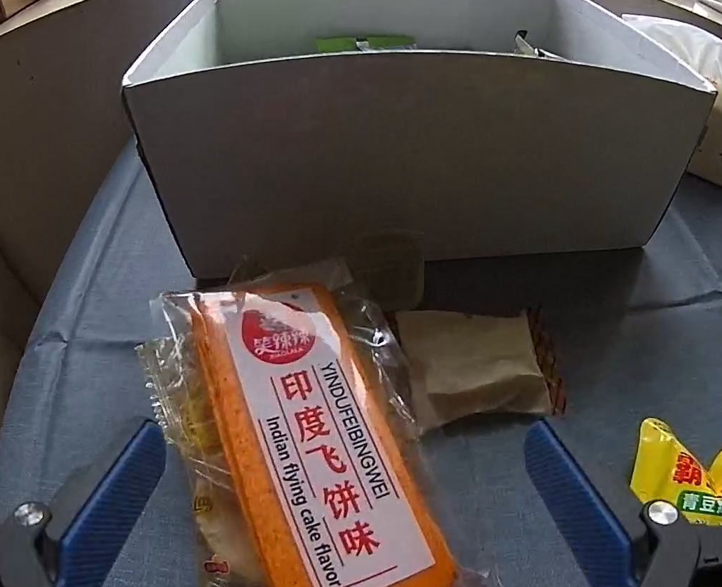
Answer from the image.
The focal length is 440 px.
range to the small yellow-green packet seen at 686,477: 13.6cm
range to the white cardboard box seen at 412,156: 18.4cm
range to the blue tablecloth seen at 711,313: 21.4cm
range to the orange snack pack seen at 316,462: 12.7cm
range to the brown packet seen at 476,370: 18.0cm
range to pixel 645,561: 5.7cm
